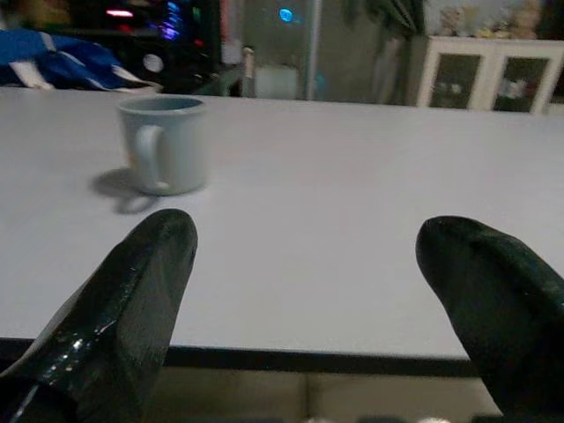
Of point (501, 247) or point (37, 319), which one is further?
point (37, 319)

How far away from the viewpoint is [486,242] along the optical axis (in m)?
0.077

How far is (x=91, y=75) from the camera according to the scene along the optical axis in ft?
3.129

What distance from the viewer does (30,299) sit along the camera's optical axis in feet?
0.677

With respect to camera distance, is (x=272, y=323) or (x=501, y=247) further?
(x=272, y=323)

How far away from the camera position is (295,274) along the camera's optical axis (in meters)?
0.237

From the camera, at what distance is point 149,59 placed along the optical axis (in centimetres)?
108.7

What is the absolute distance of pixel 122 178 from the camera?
366mm

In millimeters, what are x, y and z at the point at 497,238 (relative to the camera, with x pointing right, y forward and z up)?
(46, 77, -7)

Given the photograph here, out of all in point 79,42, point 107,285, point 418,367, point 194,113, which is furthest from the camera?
point 79,42

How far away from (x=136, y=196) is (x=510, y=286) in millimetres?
318

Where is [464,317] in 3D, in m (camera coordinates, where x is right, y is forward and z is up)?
(0.043, 0.085, -0.026)

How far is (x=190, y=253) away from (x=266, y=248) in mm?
163

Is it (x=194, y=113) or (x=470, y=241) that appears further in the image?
(x=194, y=113)

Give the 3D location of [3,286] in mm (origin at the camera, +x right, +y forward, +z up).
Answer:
(-169, 214, -47)

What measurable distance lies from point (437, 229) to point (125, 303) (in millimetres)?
76

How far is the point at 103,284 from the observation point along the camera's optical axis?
0.207 ft

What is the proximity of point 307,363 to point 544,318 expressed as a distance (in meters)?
0.145

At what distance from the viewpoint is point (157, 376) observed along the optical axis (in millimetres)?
75

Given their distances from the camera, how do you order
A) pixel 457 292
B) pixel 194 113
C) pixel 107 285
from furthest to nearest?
pixel 194 113 > pixel 457 292 > pixel 107 285

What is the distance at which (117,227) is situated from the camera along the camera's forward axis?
0.914 feet

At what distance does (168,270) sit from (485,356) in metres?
0.072

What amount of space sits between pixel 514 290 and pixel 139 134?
285 millimetres
